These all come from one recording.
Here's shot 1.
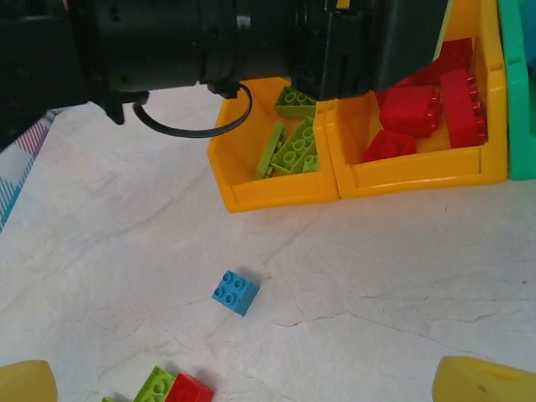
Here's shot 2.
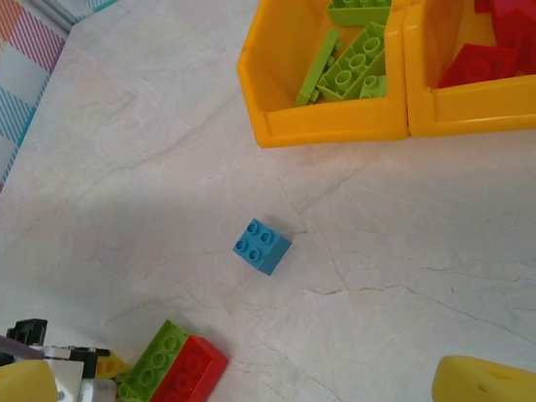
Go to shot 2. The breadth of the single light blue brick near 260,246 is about 36 mm.
